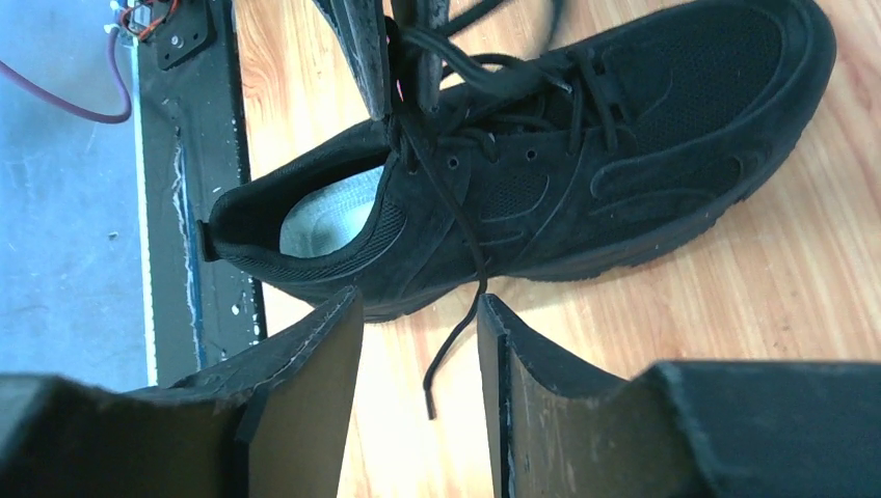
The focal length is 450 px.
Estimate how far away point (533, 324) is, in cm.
24.7
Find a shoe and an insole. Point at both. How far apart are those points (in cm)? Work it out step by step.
Shoe: pixel (549, 184), depth ~ 17.9 cm
Insole: pixel (325, 220), depth ~ 25.3 cm
Difference across the image ~ 10.8 cm
Depth difference = 25.3 - 17.9 = 7.4 cm
Total distance = sqrt(difference across the image**2 + depth difference**2) = sqrt(10.8**2 + 7.4**2) = 13.1 cm
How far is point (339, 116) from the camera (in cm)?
32.8
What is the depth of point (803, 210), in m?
0.201
